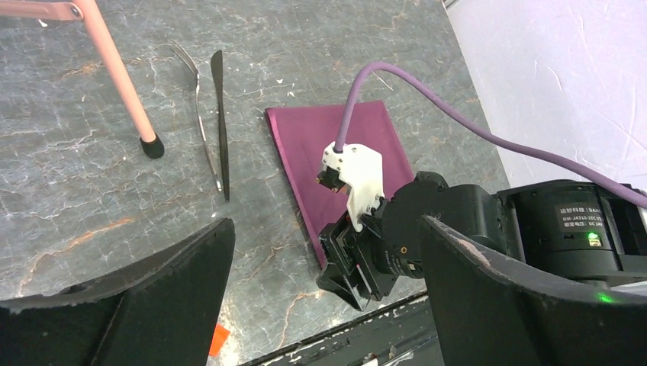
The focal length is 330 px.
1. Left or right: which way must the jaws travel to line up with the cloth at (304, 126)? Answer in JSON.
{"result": "left"}
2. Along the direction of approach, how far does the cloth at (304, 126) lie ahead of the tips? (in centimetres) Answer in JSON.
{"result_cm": 29.4}
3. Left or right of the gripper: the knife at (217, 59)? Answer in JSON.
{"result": "left"}
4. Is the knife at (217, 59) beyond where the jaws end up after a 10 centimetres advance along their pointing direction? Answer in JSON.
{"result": true}
